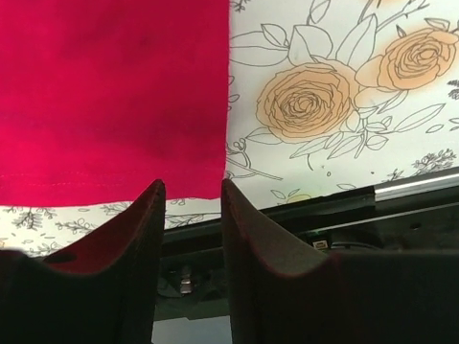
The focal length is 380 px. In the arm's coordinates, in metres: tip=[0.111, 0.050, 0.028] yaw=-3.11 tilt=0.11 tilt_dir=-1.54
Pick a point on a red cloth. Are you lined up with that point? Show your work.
Red cloth: at (57, 32)
Going straight down, the gripper lands at: (192, 151)
Offset right in the image ~ -0.043 m
Offset up in the image ~ 0.057 m
Image right, in the arm's axes = (cos(yaw), sin(yaw)) = (cos(-3.11), sin(-3.11)) = (-1.000, -0.032)
Image up, in the arm's axes = (-sin(yaw), cos(yaw)) = (0.032, -1.000)
Move = offset right * image right + offset up * image up = -0.043 * (-1.000, -0.032) + 0.057 * (0.032, -1.000) = (0.045, -0.056) m
Goal = tip + move = (0.111, 0.050) + (0.045, -0.056) = (0.156, -0.006) m
Length of the move = sqrt(0.045**2 + (-0.056)**2) = 0.072 m
Lined up (within 0.02 m)? 0.072 >= 0.02, so no
